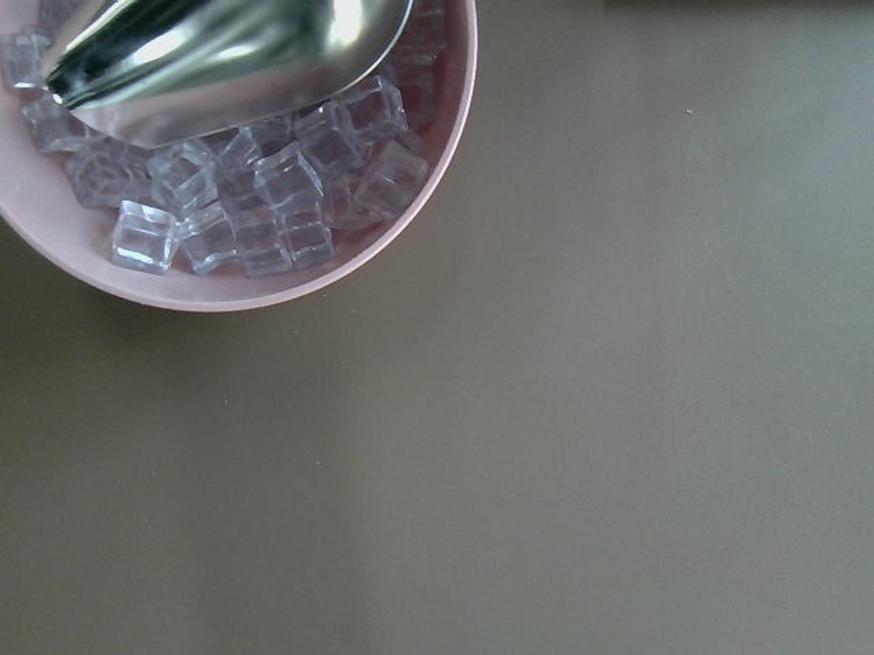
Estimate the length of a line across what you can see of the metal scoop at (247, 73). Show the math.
True span ≈ 12.6 cm
Endpoints: (47, 73), (366, 73)
Span in the image = 366 - 47 = 319 px
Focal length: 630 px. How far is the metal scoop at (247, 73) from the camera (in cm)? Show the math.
Depth = focal length * true span / span in the image = 630 * 12.6 / 319 = 24.9 cm
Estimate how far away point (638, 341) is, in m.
0.335
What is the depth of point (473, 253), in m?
0.332
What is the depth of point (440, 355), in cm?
33.4
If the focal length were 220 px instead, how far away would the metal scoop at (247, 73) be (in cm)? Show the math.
Depth = focal length * true span / span in the image = 220 * 12.6 / 319 = 8.7 cm
